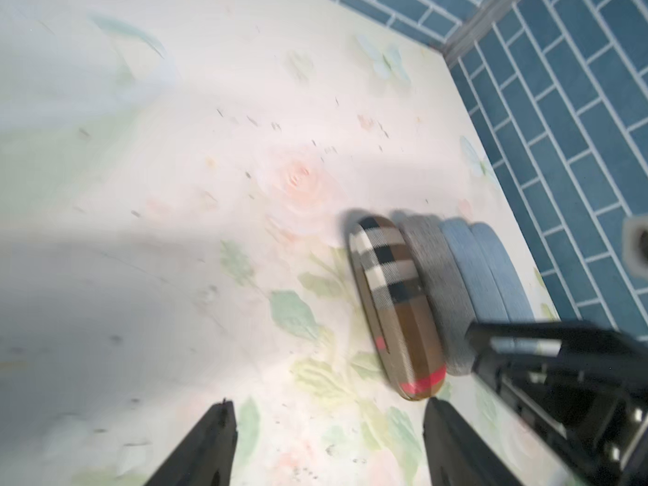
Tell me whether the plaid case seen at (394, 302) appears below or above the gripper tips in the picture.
above
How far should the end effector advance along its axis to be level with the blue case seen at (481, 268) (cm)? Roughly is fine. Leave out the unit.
24
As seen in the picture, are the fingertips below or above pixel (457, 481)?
above
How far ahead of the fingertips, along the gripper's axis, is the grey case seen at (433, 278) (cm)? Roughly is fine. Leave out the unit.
19
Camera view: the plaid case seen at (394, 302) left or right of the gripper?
right
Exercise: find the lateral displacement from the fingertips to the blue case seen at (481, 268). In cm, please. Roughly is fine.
right: 18
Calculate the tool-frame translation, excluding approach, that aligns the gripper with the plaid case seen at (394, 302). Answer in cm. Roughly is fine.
right: 6 / down: 9
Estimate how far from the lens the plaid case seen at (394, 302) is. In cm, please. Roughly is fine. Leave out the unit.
27
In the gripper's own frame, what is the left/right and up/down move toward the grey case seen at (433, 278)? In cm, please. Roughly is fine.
right: 10 / down: 9
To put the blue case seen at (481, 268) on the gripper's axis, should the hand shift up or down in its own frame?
down
